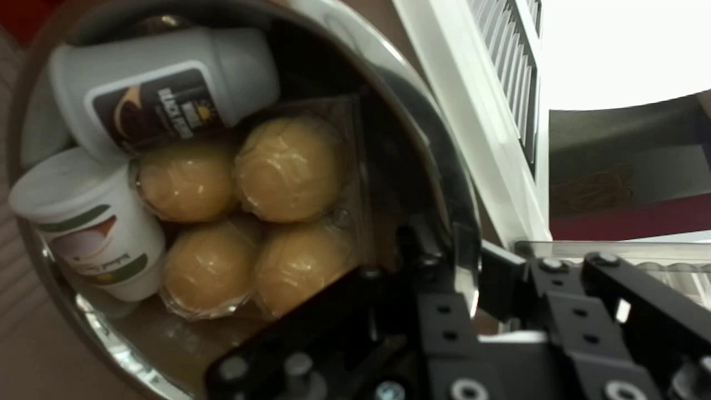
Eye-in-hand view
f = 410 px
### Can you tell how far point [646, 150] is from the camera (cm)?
About 142cm

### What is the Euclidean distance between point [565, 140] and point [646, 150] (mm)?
About 256mm

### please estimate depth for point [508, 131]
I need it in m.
About 0.24m

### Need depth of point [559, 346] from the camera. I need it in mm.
About 87mm

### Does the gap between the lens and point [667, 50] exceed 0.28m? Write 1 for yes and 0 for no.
1

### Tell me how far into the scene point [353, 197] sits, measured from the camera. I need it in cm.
About 18cm

